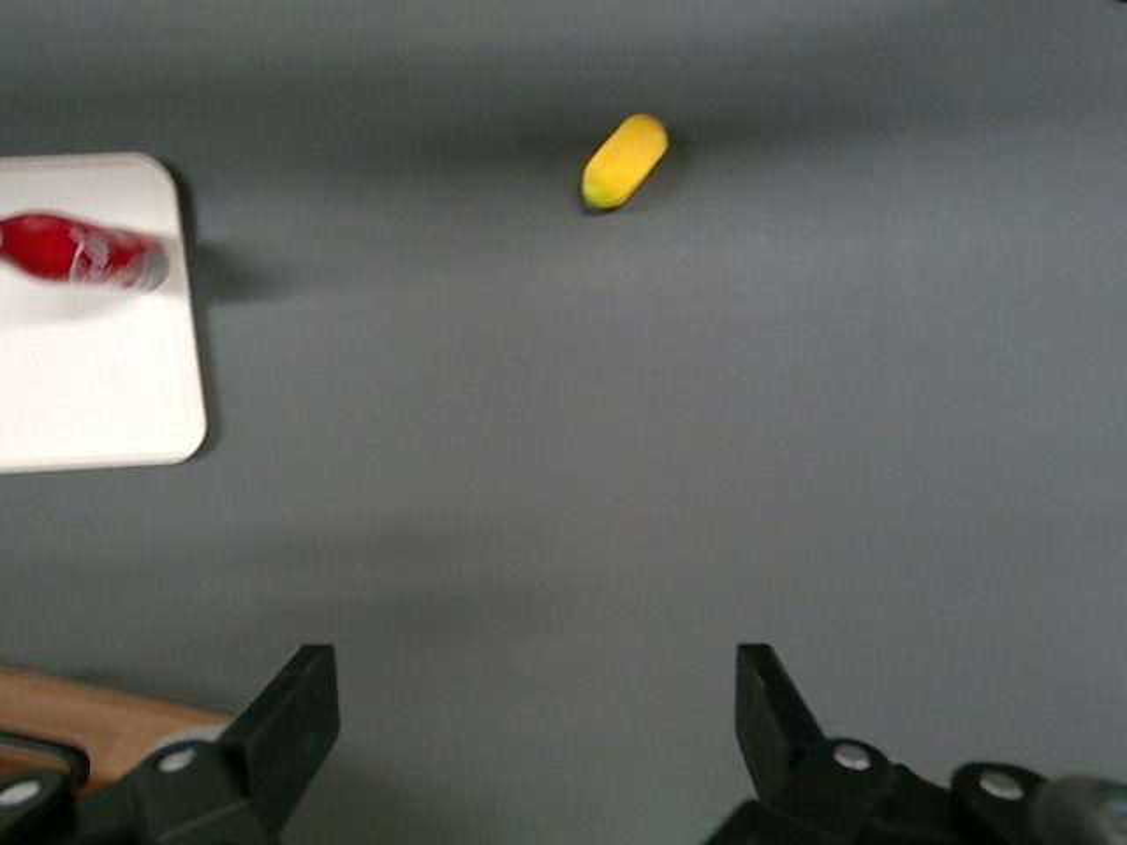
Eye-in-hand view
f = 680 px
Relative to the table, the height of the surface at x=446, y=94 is 0mm.
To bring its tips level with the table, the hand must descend 475mm.
